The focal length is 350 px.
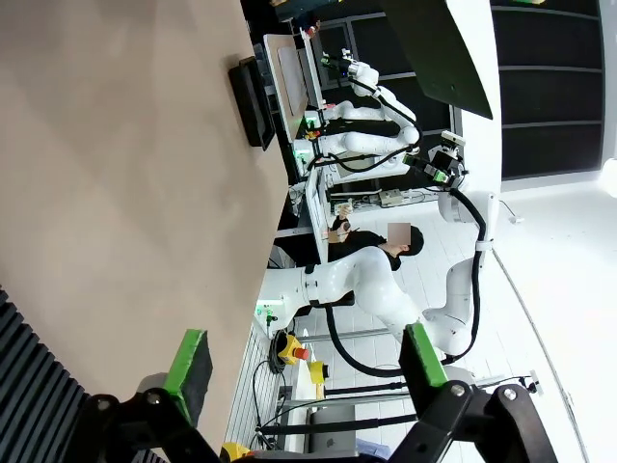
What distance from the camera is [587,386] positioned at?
210.1 centimetres

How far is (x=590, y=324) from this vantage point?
256.6 cm

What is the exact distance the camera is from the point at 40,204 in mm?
190

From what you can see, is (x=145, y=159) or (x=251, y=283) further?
(x=251, y=283)

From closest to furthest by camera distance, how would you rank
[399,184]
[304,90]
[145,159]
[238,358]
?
[145,159] < [238,358] < [304,90] < [399,184]

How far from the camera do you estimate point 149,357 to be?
28.7 cm

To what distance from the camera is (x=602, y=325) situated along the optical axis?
250.3 centimetres

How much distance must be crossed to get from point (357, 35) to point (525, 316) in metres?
3.866

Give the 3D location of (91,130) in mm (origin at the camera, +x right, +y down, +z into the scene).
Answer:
(-184, -90, 249)

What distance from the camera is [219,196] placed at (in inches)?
19.97

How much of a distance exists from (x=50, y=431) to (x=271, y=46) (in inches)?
70.86

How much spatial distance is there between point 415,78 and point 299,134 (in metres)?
2.957

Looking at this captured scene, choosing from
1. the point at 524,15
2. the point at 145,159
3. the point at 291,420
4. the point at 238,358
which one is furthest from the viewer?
the point at 524,15

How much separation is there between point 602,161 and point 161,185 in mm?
6563

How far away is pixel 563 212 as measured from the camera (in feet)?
13.216

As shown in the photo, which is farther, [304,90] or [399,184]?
[399,184]

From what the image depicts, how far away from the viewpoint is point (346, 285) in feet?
3.089

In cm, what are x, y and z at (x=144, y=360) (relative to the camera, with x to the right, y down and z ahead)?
(-14.8, 11.1, 27.9)

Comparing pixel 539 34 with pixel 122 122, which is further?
pixel 539 34

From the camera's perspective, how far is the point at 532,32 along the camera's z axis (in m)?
3.424

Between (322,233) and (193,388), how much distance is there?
2.276 metres

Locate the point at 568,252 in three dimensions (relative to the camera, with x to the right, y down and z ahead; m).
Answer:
(3.175, 0.190, 3.438)

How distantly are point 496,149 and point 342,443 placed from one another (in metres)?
4.789
